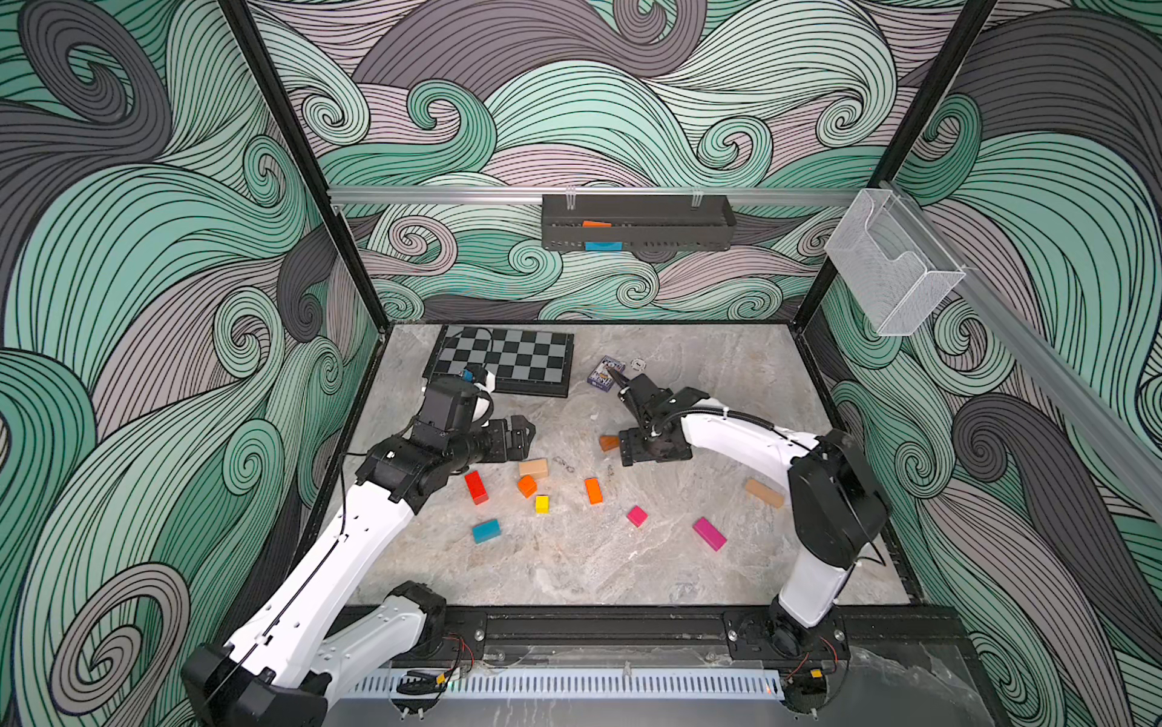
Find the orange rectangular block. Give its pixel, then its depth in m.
(592, 486), 0.924 m
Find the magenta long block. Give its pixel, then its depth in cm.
(712, 536), 85.8 cm
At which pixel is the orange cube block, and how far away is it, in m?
(527, 485), 0.910 m
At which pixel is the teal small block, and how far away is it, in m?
(482, 532), 0.868 m
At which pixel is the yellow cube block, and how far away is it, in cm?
(542, 504), 87.9 cm
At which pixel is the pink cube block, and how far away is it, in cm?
(636, 516), 88.6 cm
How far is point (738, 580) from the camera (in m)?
0.809
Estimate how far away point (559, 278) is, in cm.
116.9
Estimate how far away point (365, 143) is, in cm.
90.1
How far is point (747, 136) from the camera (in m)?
0.894
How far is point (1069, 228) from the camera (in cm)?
59.9
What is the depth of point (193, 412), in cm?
65.0
